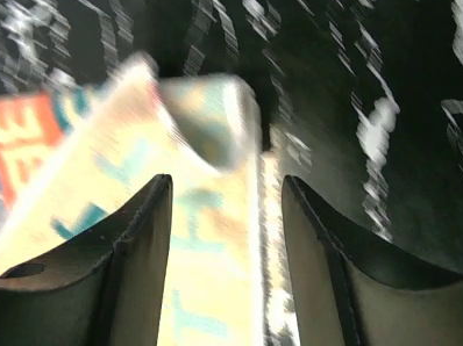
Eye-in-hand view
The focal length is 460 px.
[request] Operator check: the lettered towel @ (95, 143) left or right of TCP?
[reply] Left, no doubt.
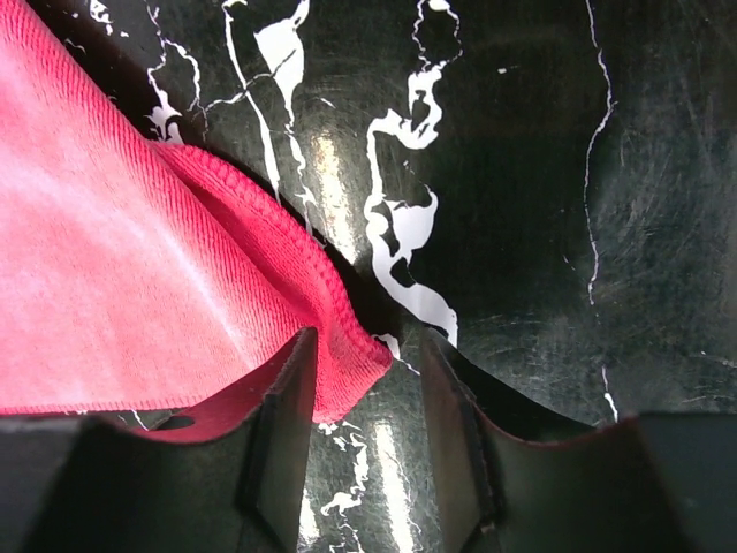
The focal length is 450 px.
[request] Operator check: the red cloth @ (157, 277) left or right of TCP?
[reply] Left, no doubt.
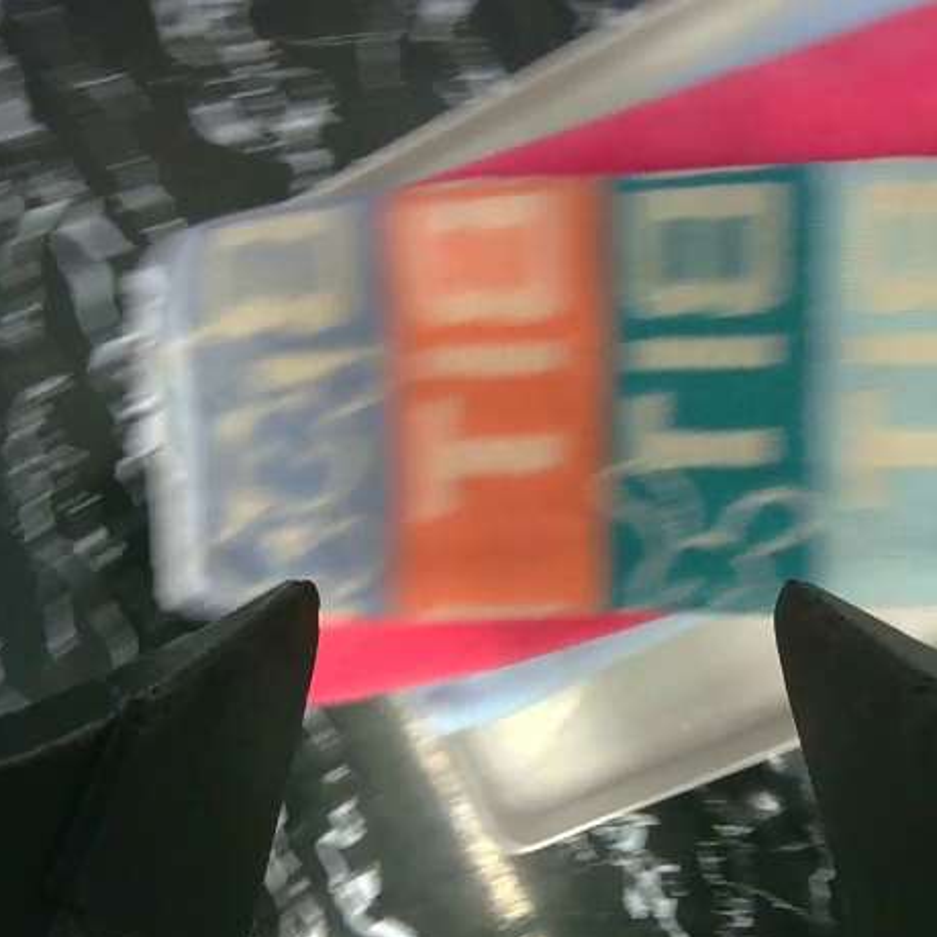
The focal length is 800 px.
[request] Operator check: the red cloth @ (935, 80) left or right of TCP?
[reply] Right, no doubt.
